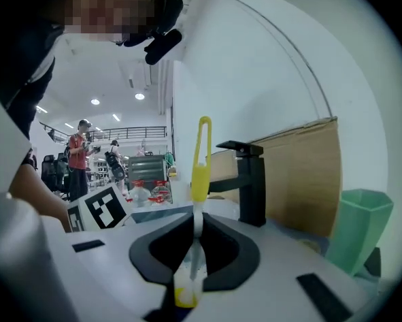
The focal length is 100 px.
How far does the camera sit from point column 148, row 98? Reply in plain English. Answer: About 4.583 m from the camera.
Measure how far point column 179, row 198 and point column 280, row 146 are from each other. Reply in plain English. Answer: It's about 1.107 m.
Would you say point column 286, row 189 is behind point column 179, row 198, depth-wise, from the camera's view? True or false? Answer: False
Give the depth of point column 280, row 146 relative to the camera. Reply in plain English. Answer: About 0.208 m.
